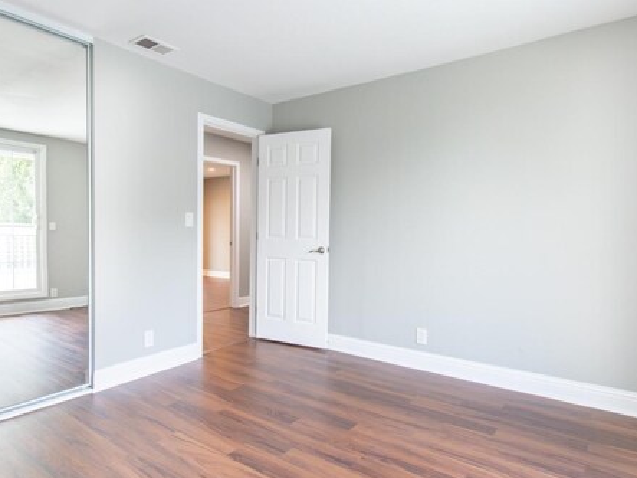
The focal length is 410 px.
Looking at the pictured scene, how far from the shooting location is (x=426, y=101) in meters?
3.68

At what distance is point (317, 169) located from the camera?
13.5 ft

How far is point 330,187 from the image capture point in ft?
13.6

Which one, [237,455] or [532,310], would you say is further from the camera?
[532,310]

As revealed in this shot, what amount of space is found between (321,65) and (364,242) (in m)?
1.65

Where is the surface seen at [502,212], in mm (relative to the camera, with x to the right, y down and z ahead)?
(1398, -207, 3381)

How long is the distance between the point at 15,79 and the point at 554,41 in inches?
148

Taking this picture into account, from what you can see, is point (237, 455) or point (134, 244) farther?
point (134, 244)

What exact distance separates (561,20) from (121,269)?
11.7 ft

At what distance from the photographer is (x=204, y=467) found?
2.03 meters

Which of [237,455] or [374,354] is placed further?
[374,354]

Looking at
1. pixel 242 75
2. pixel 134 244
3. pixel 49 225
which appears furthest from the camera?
pixel 242 75

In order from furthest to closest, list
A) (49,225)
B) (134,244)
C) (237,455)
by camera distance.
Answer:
(134,244) > (49,225) > (237,455)

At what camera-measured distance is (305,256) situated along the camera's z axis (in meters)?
4.22

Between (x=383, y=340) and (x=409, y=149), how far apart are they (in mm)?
1764

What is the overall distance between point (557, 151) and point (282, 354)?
2.81 meters

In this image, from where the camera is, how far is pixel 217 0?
8.08 feet

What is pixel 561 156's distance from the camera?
3.16 meters

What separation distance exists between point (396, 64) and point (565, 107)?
4.24ft

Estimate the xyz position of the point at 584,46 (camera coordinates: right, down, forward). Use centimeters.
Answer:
(181, -133, 308)

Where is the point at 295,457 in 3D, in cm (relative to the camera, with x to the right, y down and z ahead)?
(-13, 116, 219)

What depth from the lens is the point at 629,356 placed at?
2.99 m

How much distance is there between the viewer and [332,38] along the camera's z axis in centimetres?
303
